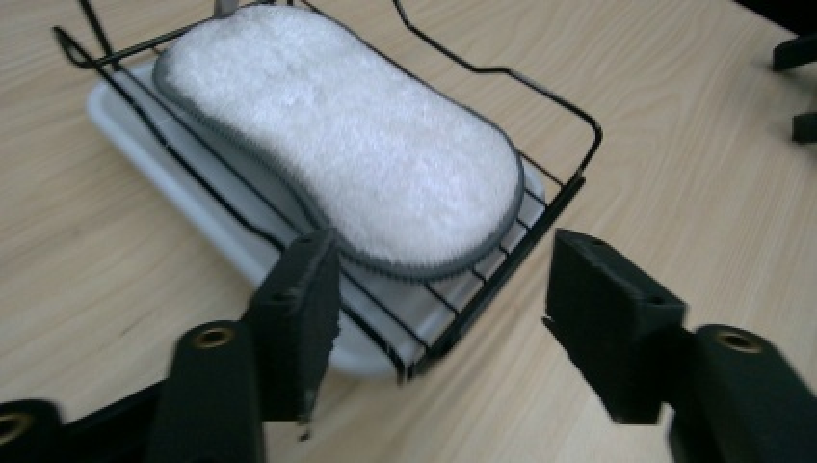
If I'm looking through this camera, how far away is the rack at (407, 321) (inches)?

Around 7 inches

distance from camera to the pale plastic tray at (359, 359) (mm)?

Around 140 millimeters

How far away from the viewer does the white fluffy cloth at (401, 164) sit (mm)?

Around 158 millimeters

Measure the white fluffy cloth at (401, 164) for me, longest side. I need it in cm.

Around 16 centimeters

